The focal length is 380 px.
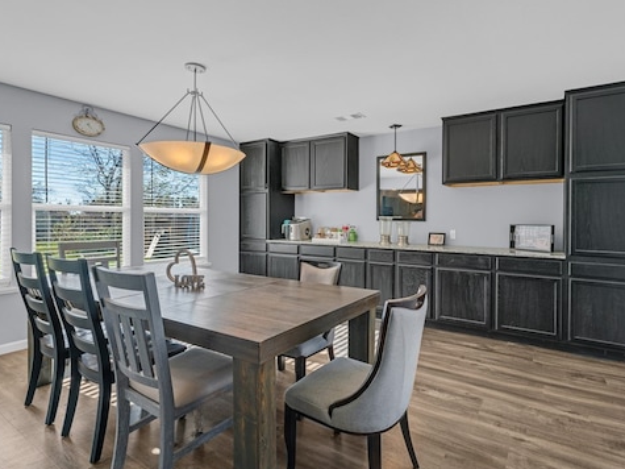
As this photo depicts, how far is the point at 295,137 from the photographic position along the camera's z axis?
5574mm

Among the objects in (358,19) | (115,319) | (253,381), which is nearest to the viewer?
(253,381)

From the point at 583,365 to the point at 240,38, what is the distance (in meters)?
3.84

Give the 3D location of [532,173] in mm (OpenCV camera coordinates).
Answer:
(2294, -641, 3784)

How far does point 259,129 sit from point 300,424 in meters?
3.83

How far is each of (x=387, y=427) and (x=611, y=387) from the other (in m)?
2.26

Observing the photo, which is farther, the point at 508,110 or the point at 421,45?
the point at 508,110

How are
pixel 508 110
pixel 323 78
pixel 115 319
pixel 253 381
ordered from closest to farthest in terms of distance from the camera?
pixel 253 381 < pixel 115 319 < pixel 323 78 < pixel 508 110

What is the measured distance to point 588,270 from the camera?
3332mm

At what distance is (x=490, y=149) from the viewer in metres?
4.04

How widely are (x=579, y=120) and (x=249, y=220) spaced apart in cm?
447

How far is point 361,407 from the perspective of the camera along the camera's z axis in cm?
161

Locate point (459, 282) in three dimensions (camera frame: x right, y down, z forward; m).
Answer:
(1.64, 0.53, 4.13)

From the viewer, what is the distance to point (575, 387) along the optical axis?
9.16 ft

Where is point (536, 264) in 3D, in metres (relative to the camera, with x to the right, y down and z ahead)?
(2.22, 0.29, 3.64)

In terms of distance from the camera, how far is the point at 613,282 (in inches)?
126

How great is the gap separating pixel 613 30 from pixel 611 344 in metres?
2.59

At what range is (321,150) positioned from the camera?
5.41 meters

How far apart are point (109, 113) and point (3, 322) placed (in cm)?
235

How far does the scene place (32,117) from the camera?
3.86 meters

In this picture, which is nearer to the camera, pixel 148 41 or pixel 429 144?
pixel 148 41

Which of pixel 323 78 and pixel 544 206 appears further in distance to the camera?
pixel 544 206

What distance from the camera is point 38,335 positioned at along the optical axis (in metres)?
2.74
